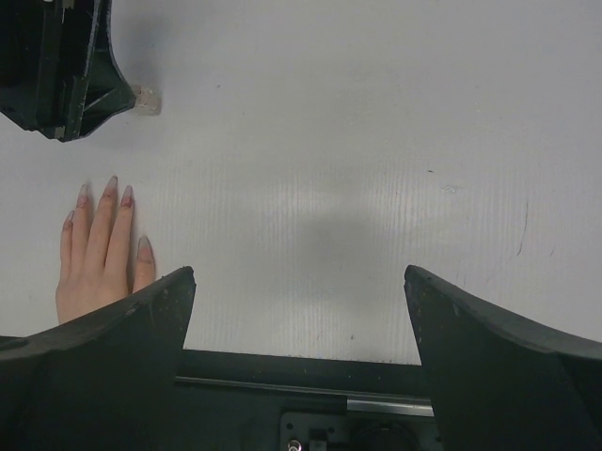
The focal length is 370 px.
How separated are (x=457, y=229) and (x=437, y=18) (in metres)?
0.19

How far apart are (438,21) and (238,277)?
0.970ft

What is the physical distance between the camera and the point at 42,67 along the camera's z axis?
20.4 cm

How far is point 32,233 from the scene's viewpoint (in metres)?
0.38

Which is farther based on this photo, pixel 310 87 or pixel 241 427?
pixel 241 427

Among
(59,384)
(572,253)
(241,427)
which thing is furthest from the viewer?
(241,427)

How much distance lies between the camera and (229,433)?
1.185ft

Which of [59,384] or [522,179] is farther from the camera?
[522,179]

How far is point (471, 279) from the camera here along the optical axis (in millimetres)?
331

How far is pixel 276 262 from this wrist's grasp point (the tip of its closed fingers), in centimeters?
20.3

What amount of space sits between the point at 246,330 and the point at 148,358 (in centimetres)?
26.0

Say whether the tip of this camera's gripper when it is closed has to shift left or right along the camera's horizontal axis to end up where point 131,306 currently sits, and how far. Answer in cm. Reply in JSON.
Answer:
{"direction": "left", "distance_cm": 4.5}

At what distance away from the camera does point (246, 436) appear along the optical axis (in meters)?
0.36

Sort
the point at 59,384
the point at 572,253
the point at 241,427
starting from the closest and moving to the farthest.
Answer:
the point at 59,384 → the point at 572,253 → the point at 241,427

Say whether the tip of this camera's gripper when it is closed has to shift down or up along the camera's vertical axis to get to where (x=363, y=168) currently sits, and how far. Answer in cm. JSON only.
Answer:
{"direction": "up", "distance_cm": 7.4}

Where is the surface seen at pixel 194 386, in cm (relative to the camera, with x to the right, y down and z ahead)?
(-10.8, 15.6, 36.4)

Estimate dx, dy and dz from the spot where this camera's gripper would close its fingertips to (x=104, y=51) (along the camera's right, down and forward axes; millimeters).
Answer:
(-129, -136, 91)

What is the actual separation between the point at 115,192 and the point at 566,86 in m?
0.42

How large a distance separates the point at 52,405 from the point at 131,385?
0.03 metres

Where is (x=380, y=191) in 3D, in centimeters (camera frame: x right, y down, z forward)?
(7.1, -3.6, 33.5)

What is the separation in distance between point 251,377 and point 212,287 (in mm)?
97

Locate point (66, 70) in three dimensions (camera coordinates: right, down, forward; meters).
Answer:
(-0.141, -0.095, 0.217)

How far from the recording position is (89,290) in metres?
0.33

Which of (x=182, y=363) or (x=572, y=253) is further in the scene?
(x=182, y=363)

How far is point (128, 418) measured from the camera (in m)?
0.09

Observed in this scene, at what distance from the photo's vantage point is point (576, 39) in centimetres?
30.9

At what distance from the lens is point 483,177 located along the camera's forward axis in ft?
1.06
